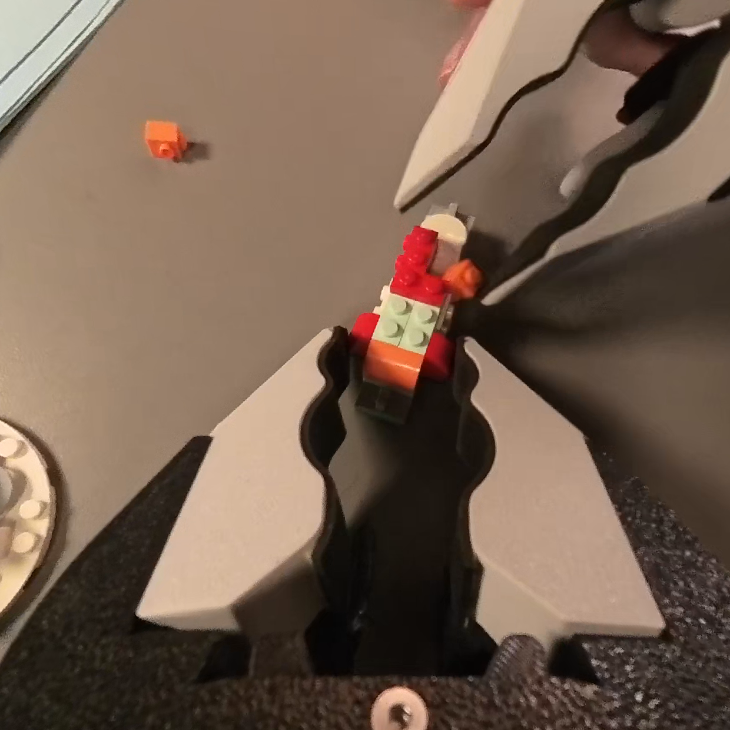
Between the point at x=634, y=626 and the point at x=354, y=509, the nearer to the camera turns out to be the point at x=634, y=626.
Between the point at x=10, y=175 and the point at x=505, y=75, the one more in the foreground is the point at x=505, y=75.
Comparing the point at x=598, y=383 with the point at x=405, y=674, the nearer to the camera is the point at x=405, y=674.
